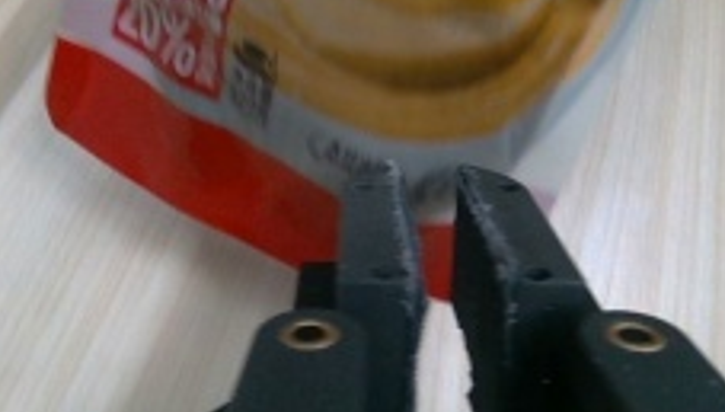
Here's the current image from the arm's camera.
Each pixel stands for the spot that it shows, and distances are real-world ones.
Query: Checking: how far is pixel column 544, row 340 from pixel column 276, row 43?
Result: From pixel column 544, row 340 to pixel column 276, row 43 it is 0.073 m.
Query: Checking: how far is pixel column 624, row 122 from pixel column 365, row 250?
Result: From pixel column 624, row 122 to pixel column 365, row 250 it is 0.120 m.
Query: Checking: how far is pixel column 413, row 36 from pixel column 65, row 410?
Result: From pixel column 413, row 36 to pixel column 65, row 410 it is 0.091 m.
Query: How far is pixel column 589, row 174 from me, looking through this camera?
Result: The camera is separated from pixel column 589, row 174 by 0.171 m.
